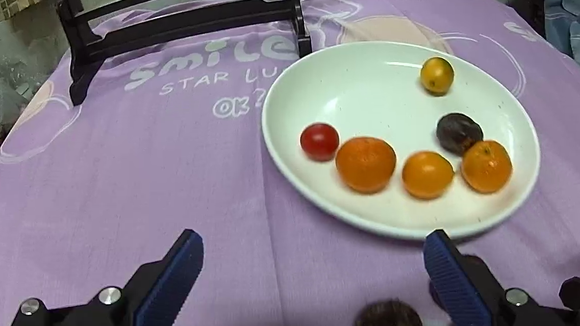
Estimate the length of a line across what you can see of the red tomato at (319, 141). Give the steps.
Real span ≈ 3.0 cm
Edge pixels: (319, 123), (319, 160)
Apparent span = 160 − 123 = 37 px
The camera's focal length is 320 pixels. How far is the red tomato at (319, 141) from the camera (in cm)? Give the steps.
Distance from the camera = focal length × real span ÷ apparent span = 320 × 3.0 ÷ 37 = 25.9 cm
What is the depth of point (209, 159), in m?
0.27
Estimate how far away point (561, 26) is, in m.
0.75
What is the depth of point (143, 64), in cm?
40.3
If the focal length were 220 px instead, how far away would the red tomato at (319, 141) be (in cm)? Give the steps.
Distance from the camera = focal length × real span ÷ apparent span = 220 × 3.0 ÷ 37 = 17.8 cm
